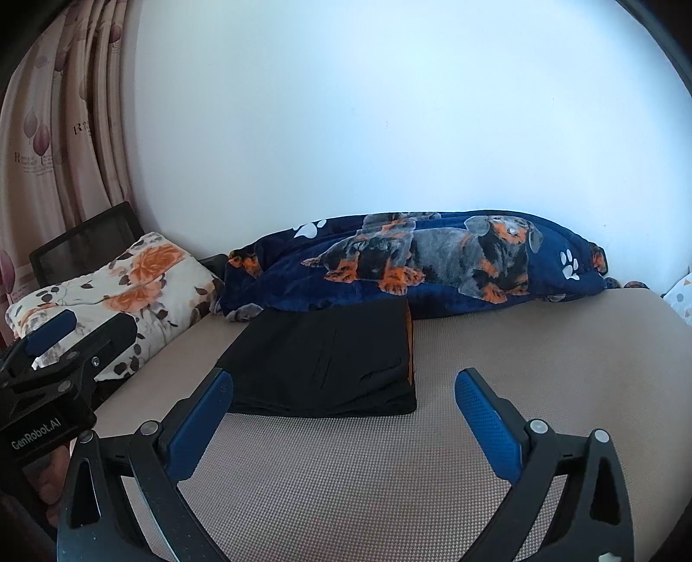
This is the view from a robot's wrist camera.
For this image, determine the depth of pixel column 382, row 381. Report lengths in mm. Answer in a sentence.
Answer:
Relative to the camera, pixel column 382, row 381 sits at a depth of 294 millimetres.
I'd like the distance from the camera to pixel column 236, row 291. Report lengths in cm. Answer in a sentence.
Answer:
Pixel column 236, row 291 appears at a camera distance of 54.9 centimetres.
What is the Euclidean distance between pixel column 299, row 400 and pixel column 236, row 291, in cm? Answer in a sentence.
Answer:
In the real scene, pixel column 299, row 400 and pixel column 236, row 291 are separated by 33.8 centimetres, point to point.
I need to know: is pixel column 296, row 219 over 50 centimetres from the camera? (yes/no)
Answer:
yes
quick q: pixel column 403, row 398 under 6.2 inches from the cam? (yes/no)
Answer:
no
